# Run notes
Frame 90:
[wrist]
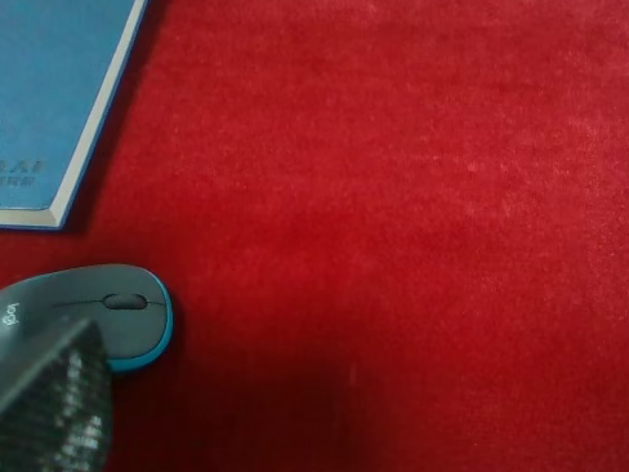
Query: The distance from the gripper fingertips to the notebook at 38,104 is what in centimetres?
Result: 41 centimetres.
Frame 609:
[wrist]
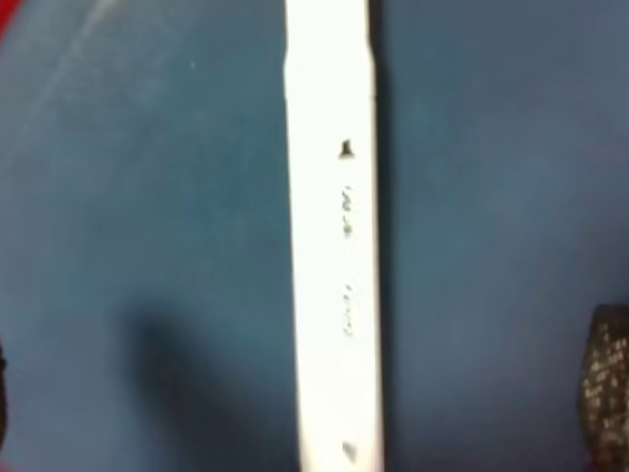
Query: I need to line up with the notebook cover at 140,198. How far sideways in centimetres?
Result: 3 centimetres left.
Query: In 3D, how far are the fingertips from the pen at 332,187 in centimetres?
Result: 3 centimetres.
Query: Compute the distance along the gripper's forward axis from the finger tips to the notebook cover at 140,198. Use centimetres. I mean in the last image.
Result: 4 centimetres.
